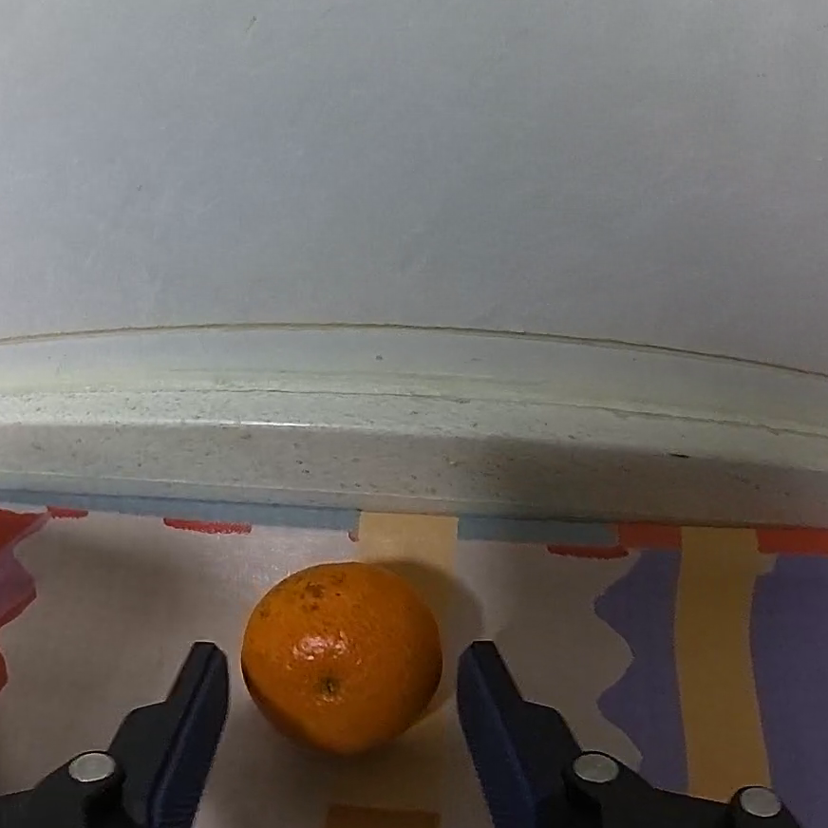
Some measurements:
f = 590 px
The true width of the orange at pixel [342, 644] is 40 millimeters.
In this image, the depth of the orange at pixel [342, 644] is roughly 107 millimeters.
